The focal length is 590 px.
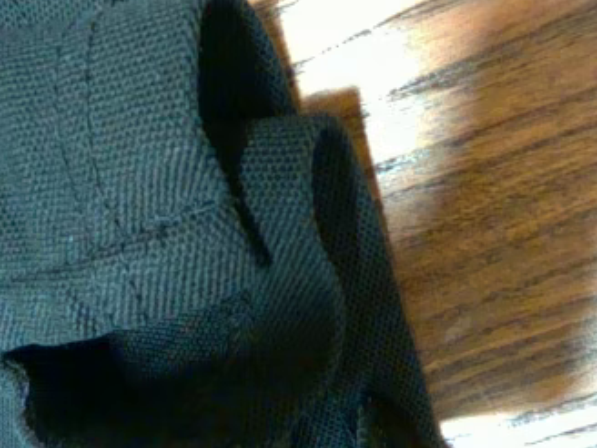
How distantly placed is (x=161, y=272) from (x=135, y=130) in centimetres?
1.7

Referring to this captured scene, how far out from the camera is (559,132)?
77 mm

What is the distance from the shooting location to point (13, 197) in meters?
0.077

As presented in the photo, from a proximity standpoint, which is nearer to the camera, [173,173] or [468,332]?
[173,173]

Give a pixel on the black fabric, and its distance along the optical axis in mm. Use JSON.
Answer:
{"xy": [110, 212], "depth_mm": 72}

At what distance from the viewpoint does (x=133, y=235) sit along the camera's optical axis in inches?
2.84

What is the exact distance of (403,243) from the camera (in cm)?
8.8

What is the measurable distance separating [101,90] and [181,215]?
0.017 meters

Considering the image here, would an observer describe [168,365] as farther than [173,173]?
Yes

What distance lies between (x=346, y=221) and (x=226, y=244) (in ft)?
0.062

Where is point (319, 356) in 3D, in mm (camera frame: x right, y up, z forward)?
(3, -18, 82)

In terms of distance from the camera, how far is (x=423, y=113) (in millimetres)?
81

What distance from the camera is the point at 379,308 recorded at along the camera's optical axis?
0.086 metres

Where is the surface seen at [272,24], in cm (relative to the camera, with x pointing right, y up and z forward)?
(-0.4, 2.8, 8.1)

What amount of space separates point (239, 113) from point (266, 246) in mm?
18

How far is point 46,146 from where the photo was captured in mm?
73

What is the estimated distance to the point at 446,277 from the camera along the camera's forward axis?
8.8cm
